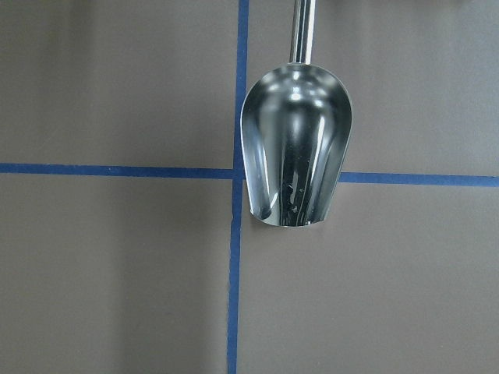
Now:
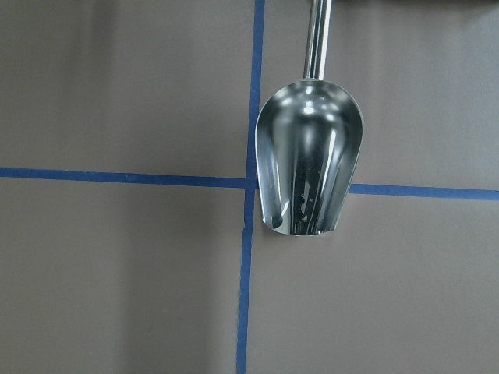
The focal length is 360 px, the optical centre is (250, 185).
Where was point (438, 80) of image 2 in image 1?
[431, 63]
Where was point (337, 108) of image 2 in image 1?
[325, 94]
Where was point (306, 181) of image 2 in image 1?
[295, 171]
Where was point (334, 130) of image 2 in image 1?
[322, 117]
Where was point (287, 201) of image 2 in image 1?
[276, 191]
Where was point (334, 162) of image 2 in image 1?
[323, 150]
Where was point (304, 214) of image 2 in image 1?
[293, 205]
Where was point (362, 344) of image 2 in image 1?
[356, 336]
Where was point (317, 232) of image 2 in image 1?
[307, 223]
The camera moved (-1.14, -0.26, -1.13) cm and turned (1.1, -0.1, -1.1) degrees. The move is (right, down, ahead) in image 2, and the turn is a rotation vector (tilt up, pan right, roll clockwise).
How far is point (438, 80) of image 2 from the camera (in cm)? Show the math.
Same point in image 1: (431, 63)
Lens distortion: small
Corrected for the turn = (431, 63) rotated by (-1.1, 0.1, 1.1) degrees = (433, 74)
Shift in y = 74 − 80 = -6 px, too small to triangulate
Depth ≈ 36.5 cm
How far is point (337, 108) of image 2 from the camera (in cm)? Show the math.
Same point in image 1: (325, 94)
Lens distortion: small
Corrected for the turn = (325, 94) rotated by (-1.1, 0.1, 1.1) degrees = (327, 103)
Shift in x = 327 − 337 = -10 px
Pixels from centre = 327 − 250 = 77 px
Depth = (focal length × move right − pixels from centre × move ahead) / shift = (360 × (-1.14) − 77 × (-1.13)) / (-10) = (-410.4 − (-87.01)) / (-10) = -323.39 / (-10) = 32.3 cm
